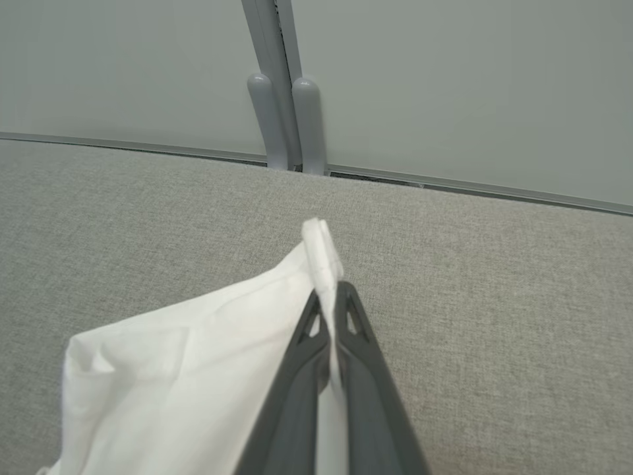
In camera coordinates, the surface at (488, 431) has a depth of 14.0 centimetres.
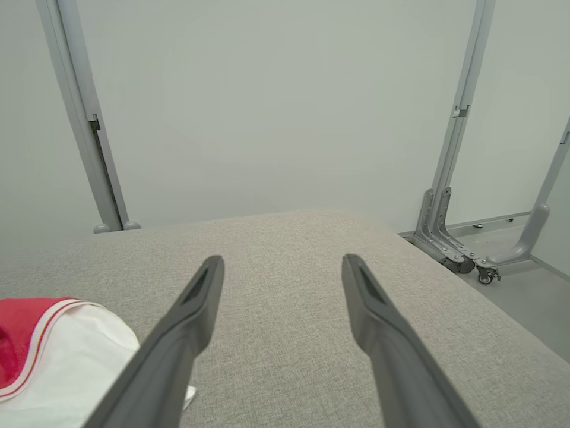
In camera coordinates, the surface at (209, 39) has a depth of 64.3 centimetres.
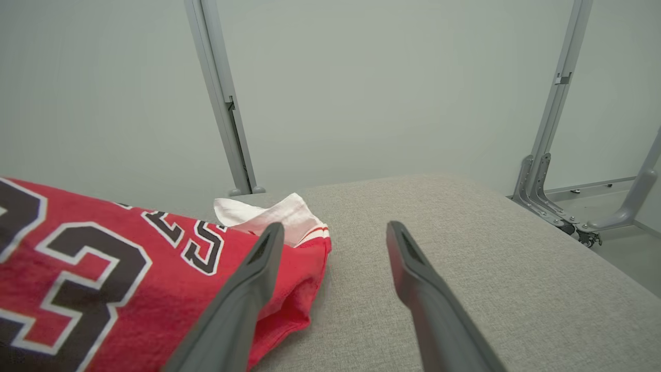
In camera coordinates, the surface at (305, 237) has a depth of 25.7 centimetres.
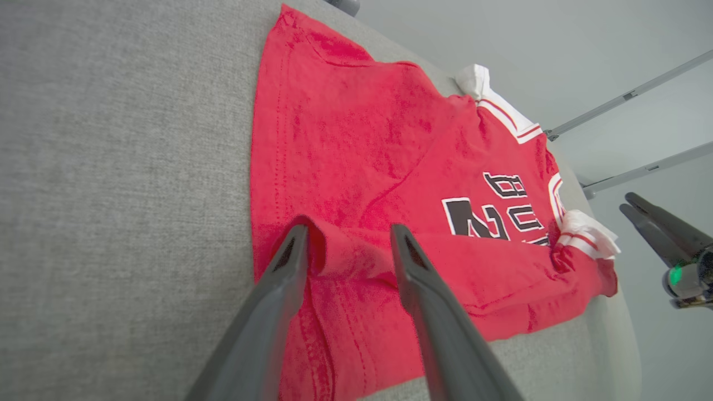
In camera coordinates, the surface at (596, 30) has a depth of 65.3 centimetres.
